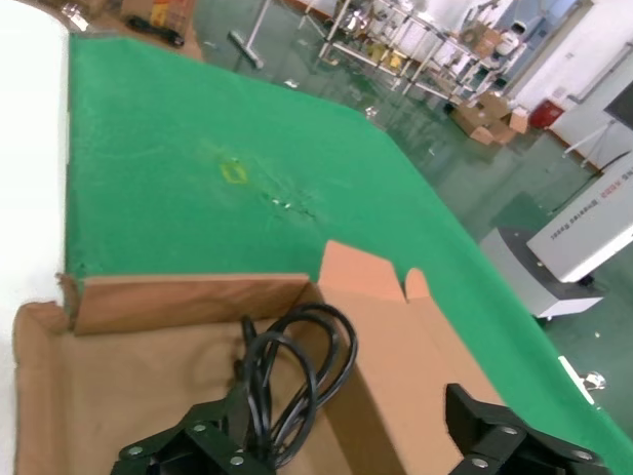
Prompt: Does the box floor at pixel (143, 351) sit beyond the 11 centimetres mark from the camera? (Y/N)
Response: Y.

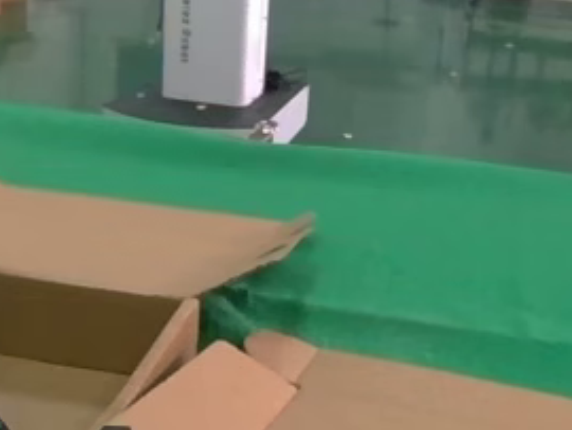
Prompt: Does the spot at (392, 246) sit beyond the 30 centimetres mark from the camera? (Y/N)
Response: Y.

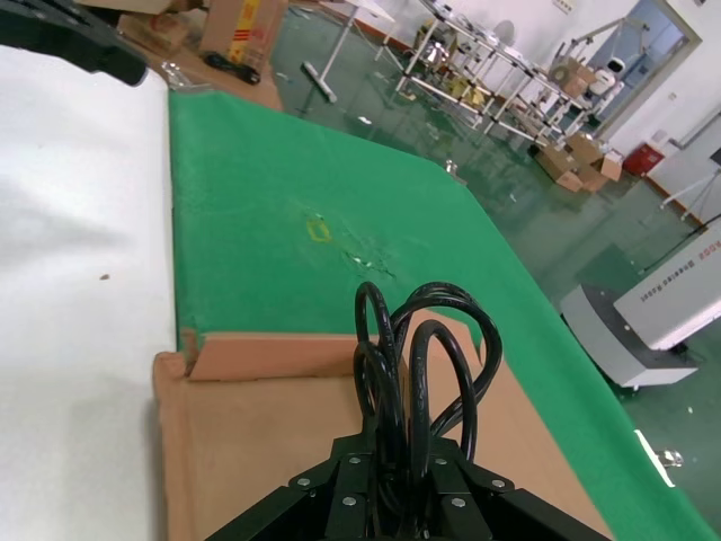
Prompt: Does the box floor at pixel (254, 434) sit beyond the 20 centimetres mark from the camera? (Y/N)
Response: Y.

